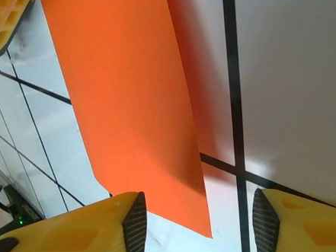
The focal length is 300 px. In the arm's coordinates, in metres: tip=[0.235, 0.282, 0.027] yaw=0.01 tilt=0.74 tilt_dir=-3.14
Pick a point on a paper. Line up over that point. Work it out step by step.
Paper: at (125, 76)
Where the gripper would land: (231, 178)
Offset right in the picture ≈ -0.051 m
Offset up in the picture ≈ 0.026 m
Picture right, in the arm's axes = (cos(yaw), sin(yaw)) = (cos(0.01), sin(0.01)) = (1.000, 0.010)
Picture up, in the arm's axes = (-sin(yaw), cos(yaw)) = (-0.010, 1.000)
Move = offset right · picture right + offset up · picture up = -0.051 · (1.000, 0.010) + 0.026 · (-0.010, 1.000) = (-0.051, 0.025) m
New position = tip + move = (0.235, 0.282) + (-0.051, 0.025) = (0.184, 0.307) m
Distance to move = √((-0.051)² + 0.025²) = 0.057 m
Lined up already (within 0.02 m)? 0.057 ≥ 0.02, so no
